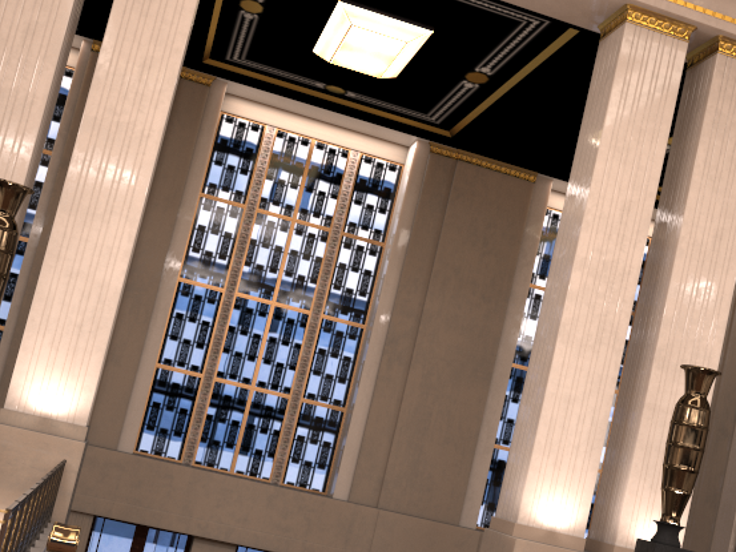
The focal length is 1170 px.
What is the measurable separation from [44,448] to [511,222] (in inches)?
396

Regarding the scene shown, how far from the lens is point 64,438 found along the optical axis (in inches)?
394

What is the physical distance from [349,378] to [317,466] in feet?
4.74

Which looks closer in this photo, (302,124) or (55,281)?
(55,281)

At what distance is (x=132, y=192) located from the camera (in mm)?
10616

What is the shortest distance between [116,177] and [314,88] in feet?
24.1

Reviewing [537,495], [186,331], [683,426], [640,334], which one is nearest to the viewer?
[683,426]

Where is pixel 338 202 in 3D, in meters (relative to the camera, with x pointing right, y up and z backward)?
(-0.45, 1.14, -18.52)

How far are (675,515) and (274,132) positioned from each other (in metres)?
10.4

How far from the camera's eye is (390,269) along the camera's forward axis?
1800 centimetres

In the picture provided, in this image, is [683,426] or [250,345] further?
[250,345]

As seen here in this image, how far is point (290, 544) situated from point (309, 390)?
2.49 m

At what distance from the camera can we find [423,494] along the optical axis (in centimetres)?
1764

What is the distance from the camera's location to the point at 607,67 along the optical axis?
471 inches

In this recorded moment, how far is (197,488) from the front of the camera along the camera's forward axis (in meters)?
16.7

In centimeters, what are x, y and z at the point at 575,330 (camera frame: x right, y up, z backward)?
(202, -53, -1132)

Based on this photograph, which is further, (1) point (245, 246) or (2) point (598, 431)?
(1) point (245, 246)

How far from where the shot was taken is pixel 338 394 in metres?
18.2

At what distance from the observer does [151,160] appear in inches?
420

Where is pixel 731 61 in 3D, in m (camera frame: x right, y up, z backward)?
(3.72, 2.19, -11.96)

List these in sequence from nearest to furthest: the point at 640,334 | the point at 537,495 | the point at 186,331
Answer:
the point at 537,495
the point at 640,334
the point at 186,331

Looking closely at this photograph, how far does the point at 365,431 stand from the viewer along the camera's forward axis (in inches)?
693

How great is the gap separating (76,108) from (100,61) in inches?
269
